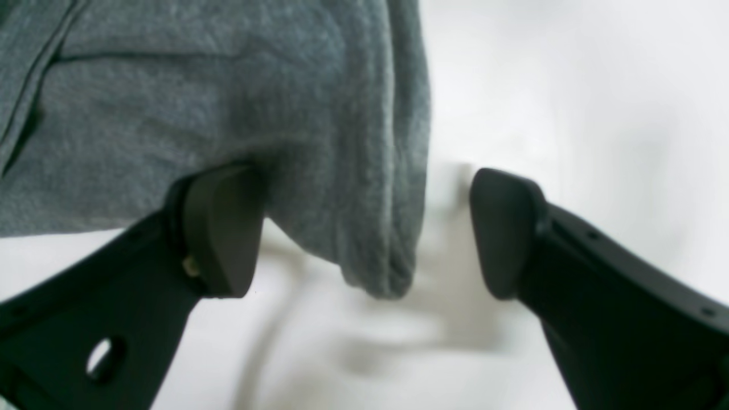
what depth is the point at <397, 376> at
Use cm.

Around 13.6 cm.

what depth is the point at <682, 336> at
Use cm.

Around 4.5 cm.

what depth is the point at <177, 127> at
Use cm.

Around 10.4 cm.

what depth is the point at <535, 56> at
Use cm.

Around 10.8 cm.

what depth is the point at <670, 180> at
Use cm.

Around 11.1 cm.

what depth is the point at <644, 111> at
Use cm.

Around 10.8 cm.

